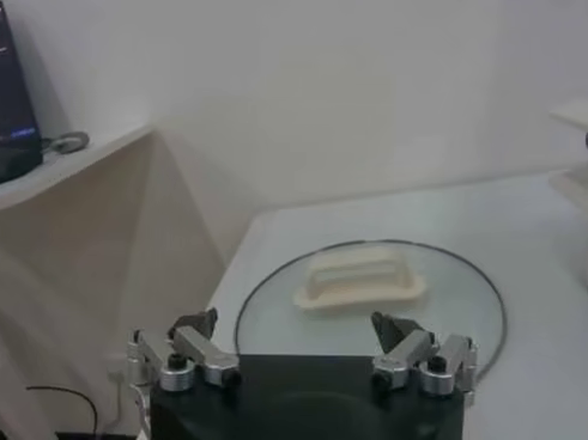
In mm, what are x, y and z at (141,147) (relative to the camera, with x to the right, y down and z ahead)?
(-281, -133, 720)

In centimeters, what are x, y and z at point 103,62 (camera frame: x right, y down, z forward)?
(-32.8, -27.1, 66.8)

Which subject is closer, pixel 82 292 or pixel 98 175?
pixel 98 175

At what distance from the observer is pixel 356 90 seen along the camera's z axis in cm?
62.1

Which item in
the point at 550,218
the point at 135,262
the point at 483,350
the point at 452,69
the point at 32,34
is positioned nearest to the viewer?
the point at 483,350

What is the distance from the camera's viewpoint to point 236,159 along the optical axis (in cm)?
70.0

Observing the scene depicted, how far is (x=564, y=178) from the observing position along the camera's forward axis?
31.4 cm

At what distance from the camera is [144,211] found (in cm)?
77.6

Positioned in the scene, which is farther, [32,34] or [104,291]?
[104,291]

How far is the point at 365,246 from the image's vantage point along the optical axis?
53.0cm

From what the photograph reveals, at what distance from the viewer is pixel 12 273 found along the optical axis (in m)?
0.91

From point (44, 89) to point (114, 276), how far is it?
40.2cm

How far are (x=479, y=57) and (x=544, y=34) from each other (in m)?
0.08

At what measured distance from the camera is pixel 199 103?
669 mm

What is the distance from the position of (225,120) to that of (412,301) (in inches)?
17.25

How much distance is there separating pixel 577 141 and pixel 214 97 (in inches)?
22.33

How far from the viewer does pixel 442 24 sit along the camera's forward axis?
56.9 cm

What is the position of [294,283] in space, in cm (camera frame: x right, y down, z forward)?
(-0.1, 7.8, 48.2)

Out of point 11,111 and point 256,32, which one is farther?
point 11,111

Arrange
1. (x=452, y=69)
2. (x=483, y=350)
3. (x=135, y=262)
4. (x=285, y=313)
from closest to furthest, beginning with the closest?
(x=483, y=350), (x=285, y=313), (x=452, y=69), (x=135, y=262)

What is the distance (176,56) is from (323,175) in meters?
0.31

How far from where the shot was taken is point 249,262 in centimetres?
56.2

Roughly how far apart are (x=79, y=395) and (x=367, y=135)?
3.402 ft
